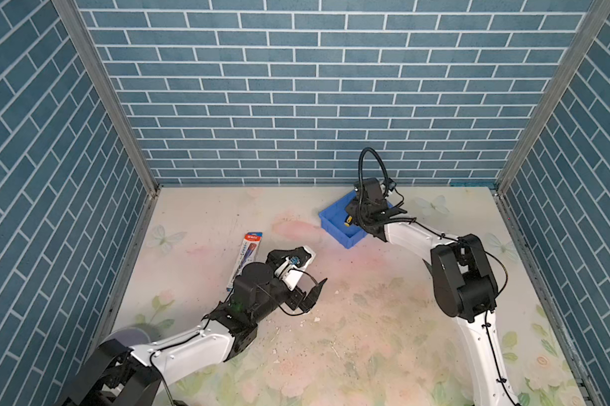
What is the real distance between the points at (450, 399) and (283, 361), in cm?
38.8
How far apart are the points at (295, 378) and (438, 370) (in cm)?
33.6
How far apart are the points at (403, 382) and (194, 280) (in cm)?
60.0
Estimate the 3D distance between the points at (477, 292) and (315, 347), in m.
0.42
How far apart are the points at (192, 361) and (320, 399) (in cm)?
38.5
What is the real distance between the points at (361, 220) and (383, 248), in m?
0.25
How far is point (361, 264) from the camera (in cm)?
104.2
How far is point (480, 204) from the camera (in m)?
1.21
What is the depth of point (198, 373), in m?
0.85
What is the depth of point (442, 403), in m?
0.81
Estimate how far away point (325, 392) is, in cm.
82.8
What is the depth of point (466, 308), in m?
0.63
